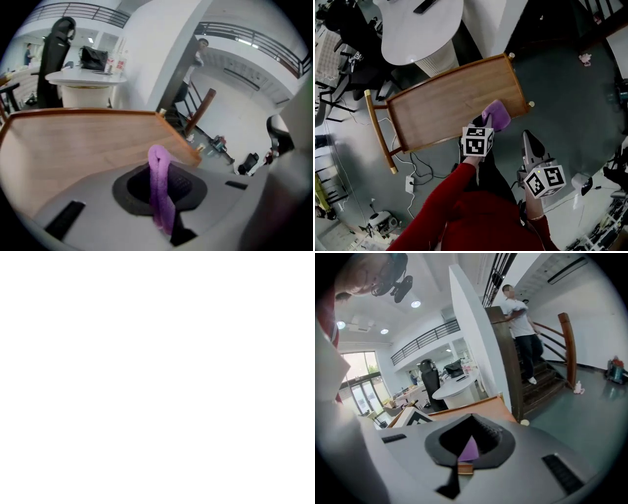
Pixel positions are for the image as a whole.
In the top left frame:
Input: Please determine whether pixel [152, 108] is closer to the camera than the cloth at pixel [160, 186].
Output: No
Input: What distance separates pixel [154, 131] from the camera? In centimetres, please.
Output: 26.2cm
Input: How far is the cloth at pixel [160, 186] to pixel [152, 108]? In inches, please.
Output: 20.2in
